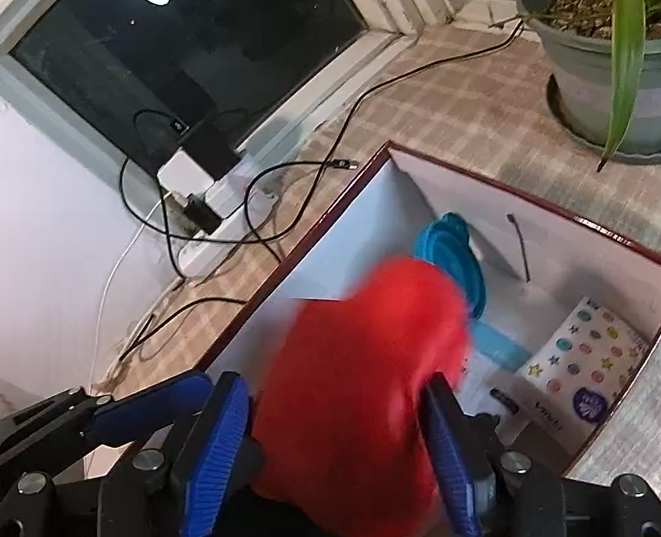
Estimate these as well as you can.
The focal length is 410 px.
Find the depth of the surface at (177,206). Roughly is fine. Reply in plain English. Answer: It's 44 centimeters away.
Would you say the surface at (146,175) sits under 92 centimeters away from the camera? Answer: Yes.
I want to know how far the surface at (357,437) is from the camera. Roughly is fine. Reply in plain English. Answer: Roughly 11 centimeters.
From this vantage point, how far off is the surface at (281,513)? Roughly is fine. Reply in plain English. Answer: Maybe 17 centimeters.
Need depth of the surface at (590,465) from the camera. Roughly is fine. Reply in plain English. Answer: Its depth is about 18 centimeters.
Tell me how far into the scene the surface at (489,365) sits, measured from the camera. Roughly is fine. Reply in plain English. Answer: Estimated at 20 centimeters.
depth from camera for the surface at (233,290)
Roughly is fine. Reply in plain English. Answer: I'd say 41 centimeters.
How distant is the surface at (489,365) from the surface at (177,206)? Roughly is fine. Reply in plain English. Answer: Approximately 37 centimeters.
